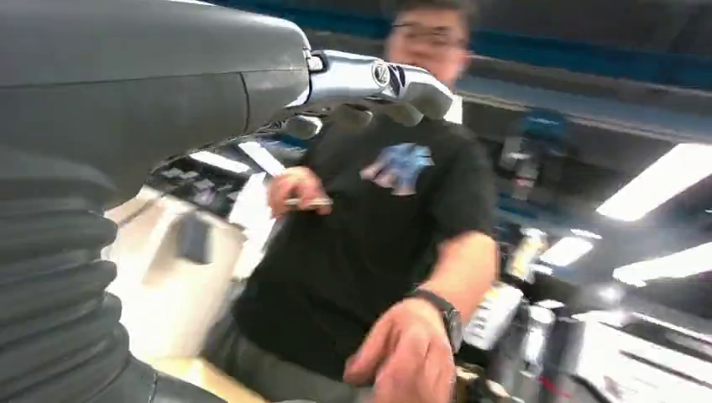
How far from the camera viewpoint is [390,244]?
71.9 cm
